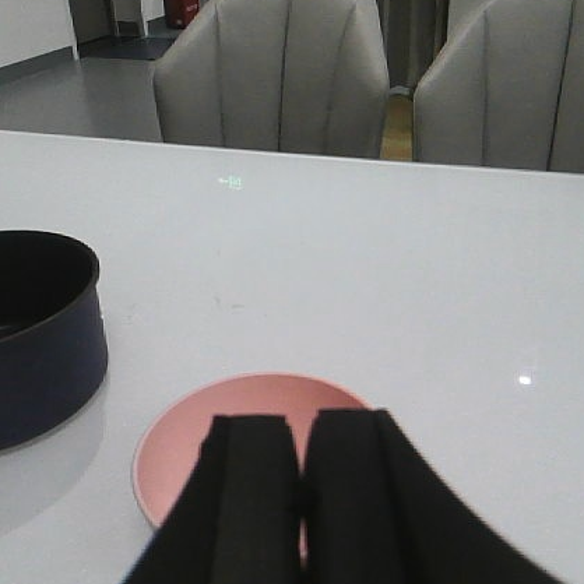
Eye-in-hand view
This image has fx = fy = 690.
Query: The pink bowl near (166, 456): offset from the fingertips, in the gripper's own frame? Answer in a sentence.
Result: Move the gripper 6.9 cm to the left, 15.1 cm down and 21.6 cm forward.
